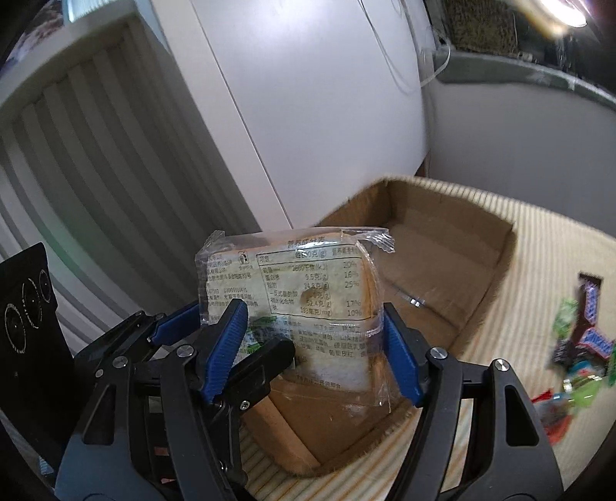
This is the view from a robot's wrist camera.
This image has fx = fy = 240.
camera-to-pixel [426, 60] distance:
17.6 inches
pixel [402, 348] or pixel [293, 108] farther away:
pixel [293, 108]
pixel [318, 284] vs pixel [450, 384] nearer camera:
pixel [450, 384]
